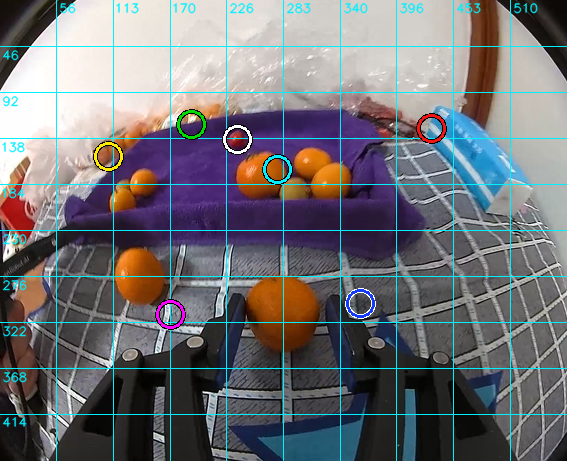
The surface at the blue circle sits 128 mm from the camera.
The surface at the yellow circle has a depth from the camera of 351 mm.
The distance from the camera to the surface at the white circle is 267 mm.
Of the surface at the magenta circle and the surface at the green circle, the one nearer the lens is the surface at the magenta circle.
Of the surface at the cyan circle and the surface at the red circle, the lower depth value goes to the surface at the cyan circle.
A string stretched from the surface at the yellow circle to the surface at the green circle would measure 237 mm.
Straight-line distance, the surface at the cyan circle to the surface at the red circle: 243 mm.
